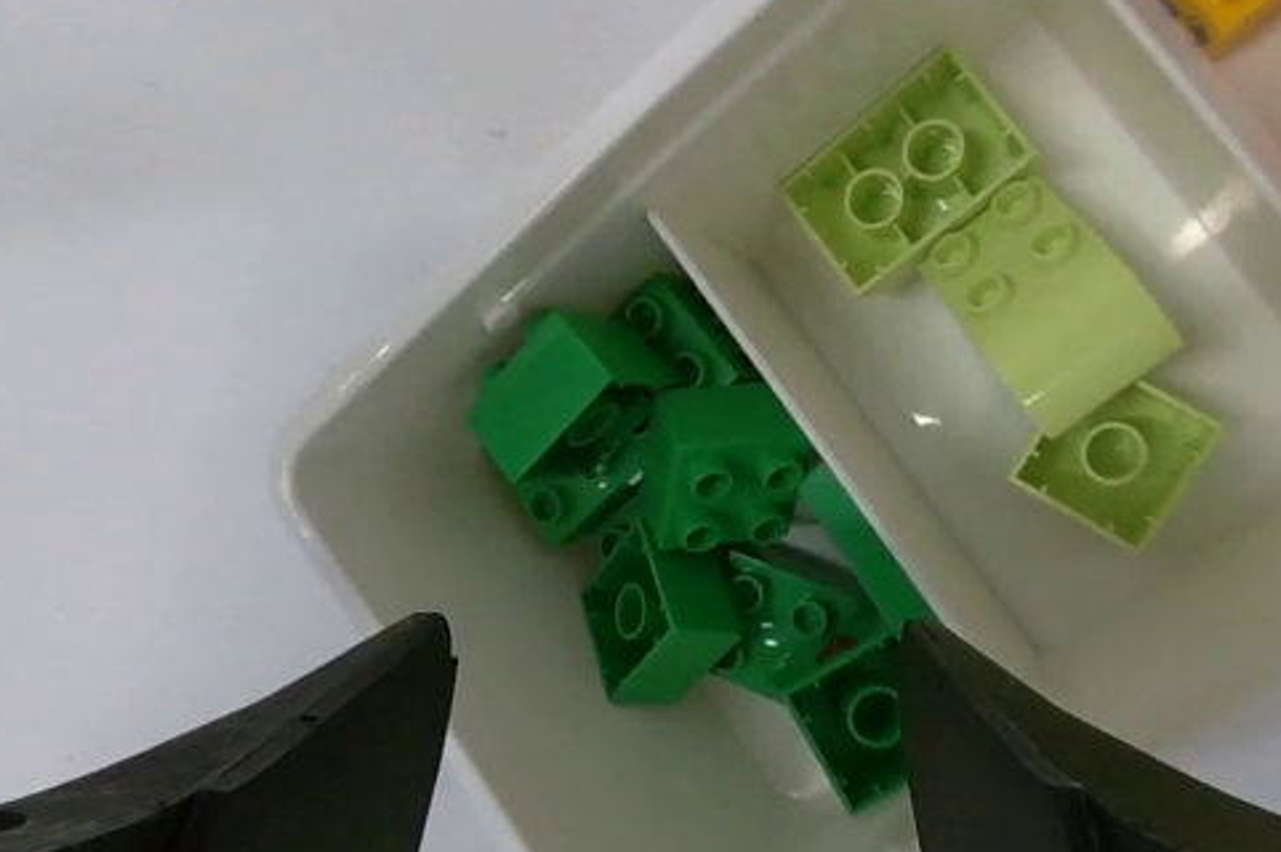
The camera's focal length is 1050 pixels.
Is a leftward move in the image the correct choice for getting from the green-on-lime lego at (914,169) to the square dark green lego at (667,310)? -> Yes.
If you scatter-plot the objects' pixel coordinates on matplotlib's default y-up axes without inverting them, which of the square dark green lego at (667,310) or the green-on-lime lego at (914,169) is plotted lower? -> The green-on-lime lego.
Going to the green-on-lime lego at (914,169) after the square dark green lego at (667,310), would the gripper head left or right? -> Right.
